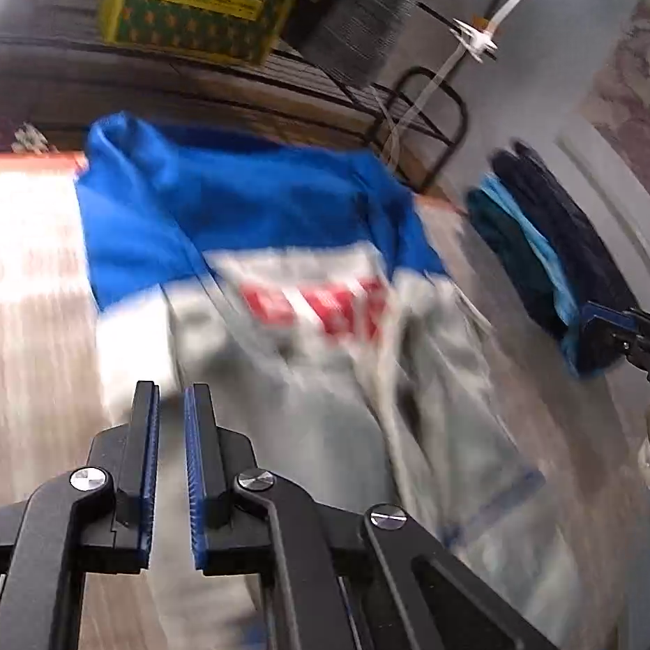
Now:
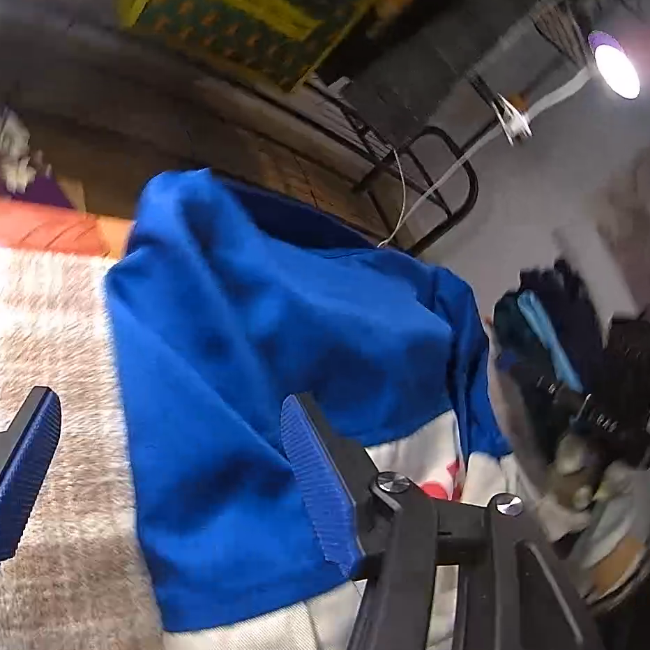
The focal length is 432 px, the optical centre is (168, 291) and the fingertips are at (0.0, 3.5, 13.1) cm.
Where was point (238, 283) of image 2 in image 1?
[147, 166]
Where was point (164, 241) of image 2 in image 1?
[100, 152]
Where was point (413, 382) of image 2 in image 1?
[307, 217]
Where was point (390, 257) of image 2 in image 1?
[311, 153]
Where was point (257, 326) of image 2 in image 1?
[161, 186]
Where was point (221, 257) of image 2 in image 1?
[137, 156]
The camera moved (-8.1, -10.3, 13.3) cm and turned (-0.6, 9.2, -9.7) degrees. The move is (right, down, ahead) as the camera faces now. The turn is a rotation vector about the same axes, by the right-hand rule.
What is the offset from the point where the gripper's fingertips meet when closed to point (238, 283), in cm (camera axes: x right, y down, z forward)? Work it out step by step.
Match in image 1: (147, 166)
Lens distortion: small
Corrected for the turn = (147, 166) rotated by (0.6, -9.2, 9.7) degrees = (99, 151)
Disparity in x = 99 - 238 = -139 px
Pixels from centre = 99 - 168 = -69 px
Depth = (focal length * move right - pixels from centre * move ahead) / disparity = (432 * (-8.1) - (-69) * 13.3) / (-139) = (-3499.2 - (-917.7)) / (-139) = -2581.5 / (-139) = 18.6 cm
Right of the camera = (x - centre x) * depth / focal length = (238 - 168) * 18.6 / 432 = 3.0 cm
Down from the camera = (y - centre y) * depth / focal length = (283 - 291) * 18.6 / 432 = -0.3 cm
From the fingertips = (right, down, depth) - fingertips = (3.0, -0.3, 18.6) - (0.0, 3.5, 13.1) = (3.0, -3.8, 5.5) cm
Would the fingertips close on that exact spot? no
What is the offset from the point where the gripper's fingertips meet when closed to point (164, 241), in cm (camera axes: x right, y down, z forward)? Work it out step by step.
Match in image 1: (100, 152)
Lens distortion: too large to triangulate
Depth by eye: about 16.8 cm
Right of the camera = (x - centre x) * depth / focal length = (164 - 168) * 16.8 / 432 = -0.2 cm
Down from the camera = (y - centre y) * depth / focal length = (241 - 291) * 16.8 / 432 = -1.9 cm
From the fingertips = (right, down, depth) - fingertips = (-0.2, -1.9, 16.8) - (0.0, 3.5, 13.1) = (-0.2, -5.4, 3.7) cm
Would the fingertips close on that exact spot? no
